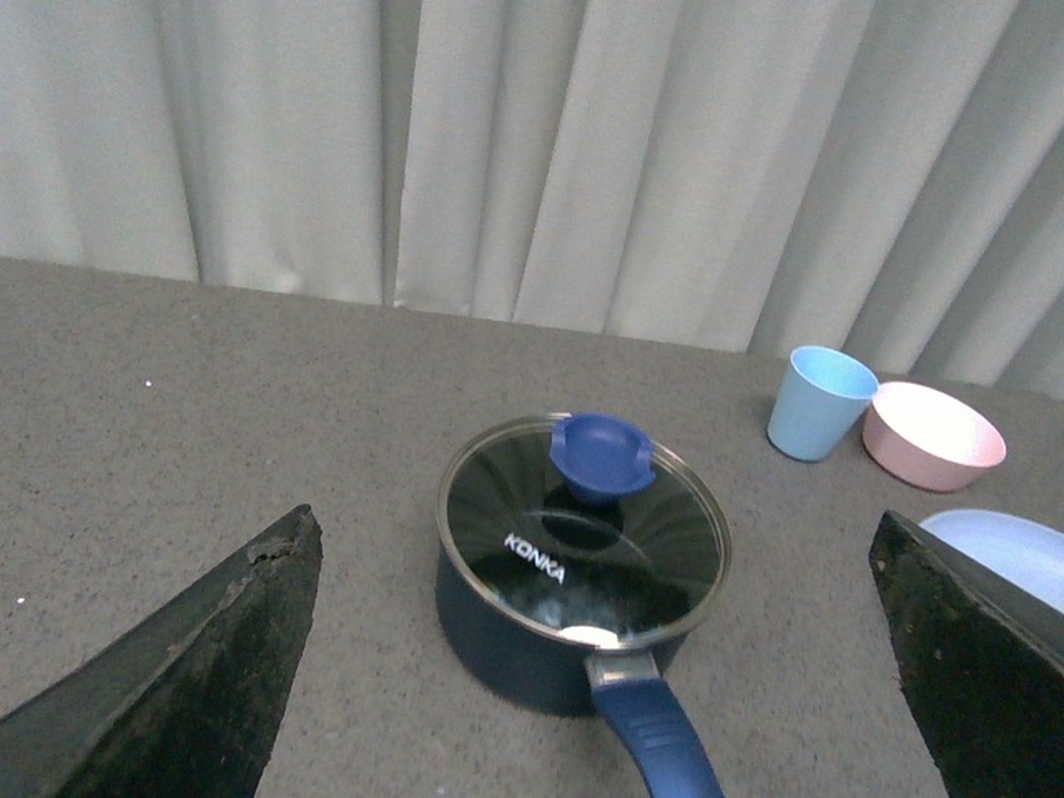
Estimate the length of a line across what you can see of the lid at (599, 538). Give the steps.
Real span ≈ 16.1 cm
Endpoints: (441, 488), (722, 578)
Span in the image = √((722 - 441)² + (578 - 488)²) = 295 px
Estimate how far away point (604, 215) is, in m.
0.625
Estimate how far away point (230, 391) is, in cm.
54.0
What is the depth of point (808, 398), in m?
0.557
